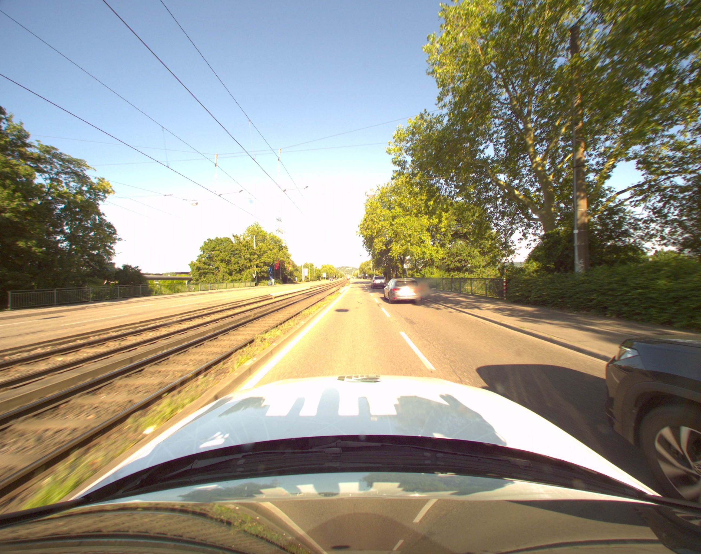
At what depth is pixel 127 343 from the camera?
7.64 metres

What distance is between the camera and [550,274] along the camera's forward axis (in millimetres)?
11561

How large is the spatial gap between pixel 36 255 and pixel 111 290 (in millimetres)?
12678

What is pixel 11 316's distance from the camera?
13828mm

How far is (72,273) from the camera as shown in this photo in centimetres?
2025

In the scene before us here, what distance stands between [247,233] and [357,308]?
6109 centimetres

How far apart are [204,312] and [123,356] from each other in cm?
856

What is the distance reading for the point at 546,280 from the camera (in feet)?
37.1

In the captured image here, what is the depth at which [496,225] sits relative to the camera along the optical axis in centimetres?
2020

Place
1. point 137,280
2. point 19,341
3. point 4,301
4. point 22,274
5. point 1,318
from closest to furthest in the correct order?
point 19,341 → point 1,318 → point 22,274 → point 4,301 → point 137,280

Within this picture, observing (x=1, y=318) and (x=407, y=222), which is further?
(x=407, y=222)

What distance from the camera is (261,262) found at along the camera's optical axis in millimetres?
65981

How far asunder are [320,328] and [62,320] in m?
13.0

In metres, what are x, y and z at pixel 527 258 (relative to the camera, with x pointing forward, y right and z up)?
(12.84, 8.42, 0.82)

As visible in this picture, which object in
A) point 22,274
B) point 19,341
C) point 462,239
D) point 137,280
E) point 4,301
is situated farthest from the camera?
point 462,239

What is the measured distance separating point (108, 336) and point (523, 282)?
16.6 m

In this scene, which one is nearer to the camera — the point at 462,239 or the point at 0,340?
the point at 0,340

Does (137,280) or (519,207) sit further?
(137,280)

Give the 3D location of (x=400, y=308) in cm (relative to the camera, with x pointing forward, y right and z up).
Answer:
(1269, 218, -158)

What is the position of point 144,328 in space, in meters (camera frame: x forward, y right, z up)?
(9.01, -7.24, -1.79)

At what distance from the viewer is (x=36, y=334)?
8.72m

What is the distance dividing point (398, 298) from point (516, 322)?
20.7 ft

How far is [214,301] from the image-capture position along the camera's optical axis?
66.4 ft
